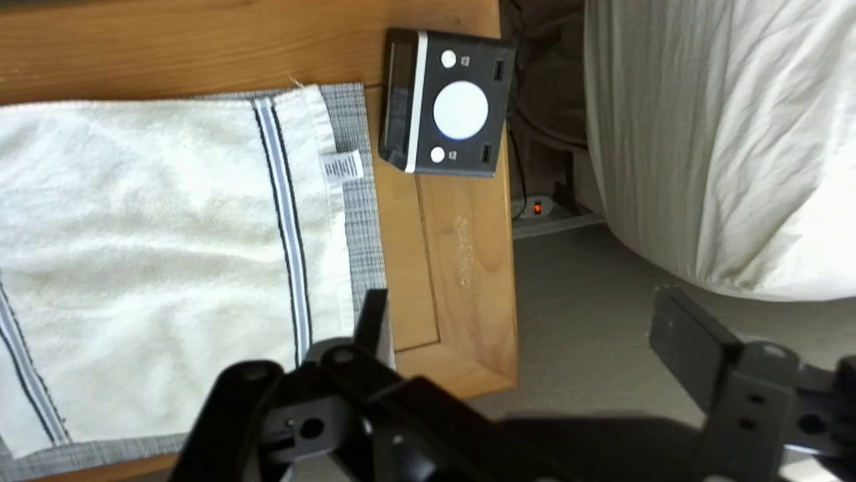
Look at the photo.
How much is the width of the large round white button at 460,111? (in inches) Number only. 1.5
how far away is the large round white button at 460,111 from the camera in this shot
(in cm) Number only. 34.2
